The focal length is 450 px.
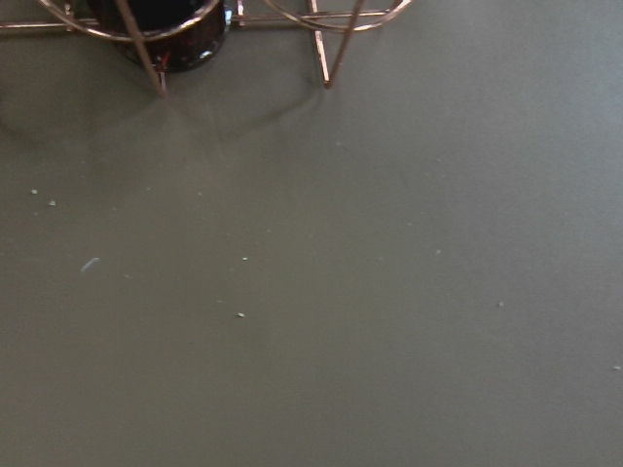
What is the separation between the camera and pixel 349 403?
0.781 feet

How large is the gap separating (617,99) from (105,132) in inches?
12.29

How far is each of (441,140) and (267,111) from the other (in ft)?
0.339

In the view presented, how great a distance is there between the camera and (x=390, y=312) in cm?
24.8

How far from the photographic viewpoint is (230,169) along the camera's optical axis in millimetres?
246

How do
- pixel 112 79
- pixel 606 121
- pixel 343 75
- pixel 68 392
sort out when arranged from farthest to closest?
pixel 606 121, pixel 343 75, pixel 112 79, pixel 68 392

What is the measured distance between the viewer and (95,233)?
231 millimetres

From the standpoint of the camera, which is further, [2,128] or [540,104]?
[540,104]

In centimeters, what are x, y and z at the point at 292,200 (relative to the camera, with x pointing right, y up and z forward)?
(-1.1, 1.9, 24.9)

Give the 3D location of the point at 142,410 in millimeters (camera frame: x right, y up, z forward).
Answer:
(-83, -86, 222)

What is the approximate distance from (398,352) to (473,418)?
0.179 ft

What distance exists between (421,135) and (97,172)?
0.592ft

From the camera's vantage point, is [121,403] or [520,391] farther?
[520,391]

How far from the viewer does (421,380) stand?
0.805 feet

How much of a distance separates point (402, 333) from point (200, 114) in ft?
0.535

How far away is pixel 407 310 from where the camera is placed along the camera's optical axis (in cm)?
25.0

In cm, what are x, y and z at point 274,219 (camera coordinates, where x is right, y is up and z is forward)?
(-2.0, 0.9, 24.6)

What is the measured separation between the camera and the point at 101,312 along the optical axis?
0.226m

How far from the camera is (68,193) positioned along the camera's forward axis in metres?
0.231

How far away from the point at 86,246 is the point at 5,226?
0.040 meters

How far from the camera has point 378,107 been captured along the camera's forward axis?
0.265 m

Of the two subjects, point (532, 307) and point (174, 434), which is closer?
point (174, 434)

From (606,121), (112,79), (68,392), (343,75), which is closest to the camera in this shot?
(68,392)
